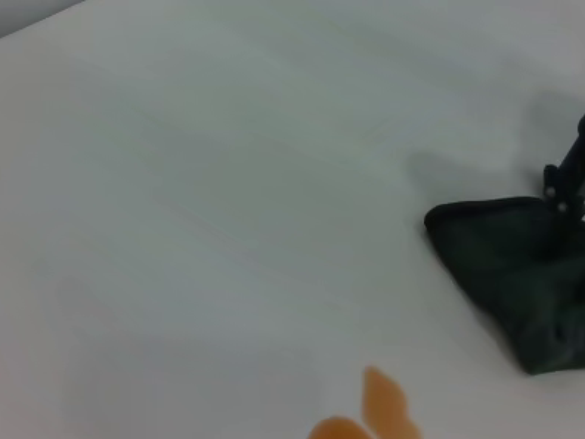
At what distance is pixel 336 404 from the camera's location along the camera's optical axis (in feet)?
1.30

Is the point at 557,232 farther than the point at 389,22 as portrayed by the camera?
No

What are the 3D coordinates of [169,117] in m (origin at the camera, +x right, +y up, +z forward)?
(-0.070, 0.058, 0.506)

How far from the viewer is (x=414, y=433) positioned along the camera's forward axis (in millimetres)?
397

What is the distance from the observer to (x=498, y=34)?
2.315 feet

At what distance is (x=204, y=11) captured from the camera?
601 millimetres

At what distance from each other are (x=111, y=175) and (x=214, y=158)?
0.06 metres

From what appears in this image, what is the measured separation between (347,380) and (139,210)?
13.1 cm

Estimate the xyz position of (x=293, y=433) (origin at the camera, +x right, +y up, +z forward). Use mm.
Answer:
(0, -88, 378)

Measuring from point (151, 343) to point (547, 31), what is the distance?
481 millimetres

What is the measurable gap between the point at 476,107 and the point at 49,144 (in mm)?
296

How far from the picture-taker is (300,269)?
449mm

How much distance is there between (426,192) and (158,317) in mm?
195

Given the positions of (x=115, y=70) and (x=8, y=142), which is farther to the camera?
(x=115, y=70)

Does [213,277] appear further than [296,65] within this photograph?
No

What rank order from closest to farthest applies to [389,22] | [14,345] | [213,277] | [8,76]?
[14,345] → [213,277] → [8,76] → [389,22]

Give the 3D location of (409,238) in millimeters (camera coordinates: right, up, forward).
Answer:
(63, -10, 492)

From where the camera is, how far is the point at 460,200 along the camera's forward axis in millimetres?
531

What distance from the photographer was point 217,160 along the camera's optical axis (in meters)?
0.49

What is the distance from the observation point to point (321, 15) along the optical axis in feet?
2.11

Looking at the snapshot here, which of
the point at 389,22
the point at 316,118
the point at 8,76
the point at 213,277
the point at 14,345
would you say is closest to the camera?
the point at 14,345

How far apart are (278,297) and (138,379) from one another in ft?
0.28

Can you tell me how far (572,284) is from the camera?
47.2cm
